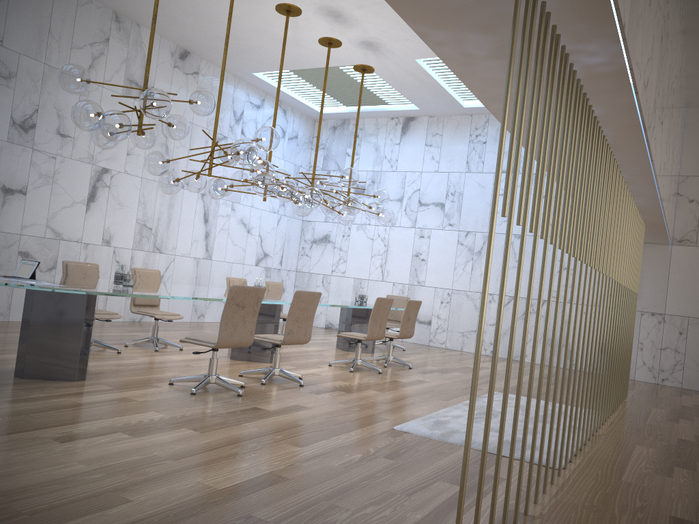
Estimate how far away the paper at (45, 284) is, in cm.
470.9
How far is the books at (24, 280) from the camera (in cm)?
481.0
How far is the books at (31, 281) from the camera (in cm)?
475.2
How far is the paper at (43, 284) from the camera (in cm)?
470.9
